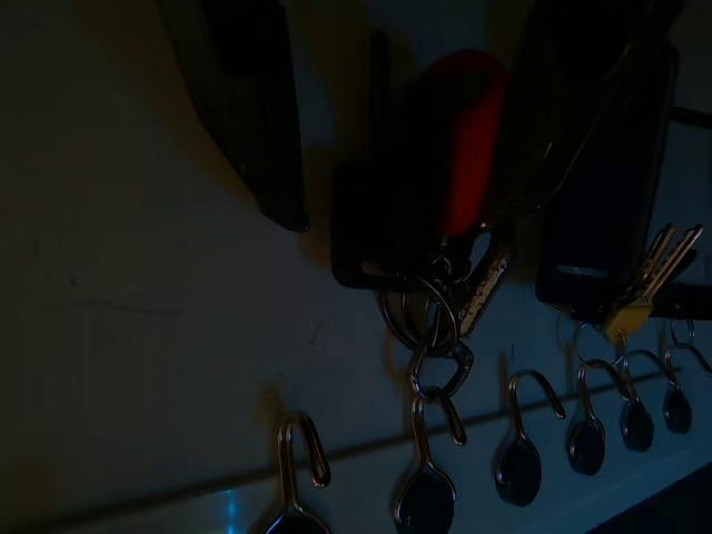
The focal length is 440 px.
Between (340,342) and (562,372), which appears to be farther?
(562,372)

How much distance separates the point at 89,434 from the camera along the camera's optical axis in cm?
9.2

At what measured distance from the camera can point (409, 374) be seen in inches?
5.07

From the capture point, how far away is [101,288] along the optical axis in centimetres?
9.4

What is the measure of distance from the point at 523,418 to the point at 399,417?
5.8cm

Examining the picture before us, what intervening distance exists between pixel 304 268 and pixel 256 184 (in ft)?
0.121

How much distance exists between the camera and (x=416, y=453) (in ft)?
0.438

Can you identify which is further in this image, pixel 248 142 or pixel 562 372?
pixel 562 372

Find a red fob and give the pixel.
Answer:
[467,134]

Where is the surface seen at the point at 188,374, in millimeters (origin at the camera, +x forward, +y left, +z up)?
(102, 39, -23)

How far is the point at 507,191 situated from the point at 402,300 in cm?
5.0

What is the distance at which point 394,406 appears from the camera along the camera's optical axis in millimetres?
131

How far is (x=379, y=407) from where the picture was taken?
0.421ft

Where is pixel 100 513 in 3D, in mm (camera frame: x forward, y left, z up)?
(91, 53, -49)

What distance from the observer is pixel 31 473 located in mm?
86

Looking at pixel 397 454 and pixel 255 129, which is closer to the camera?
pixel 255 129

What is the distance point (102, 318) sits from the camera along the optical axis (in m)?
0.094

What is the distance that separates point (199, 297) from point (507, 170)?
7.4 cm
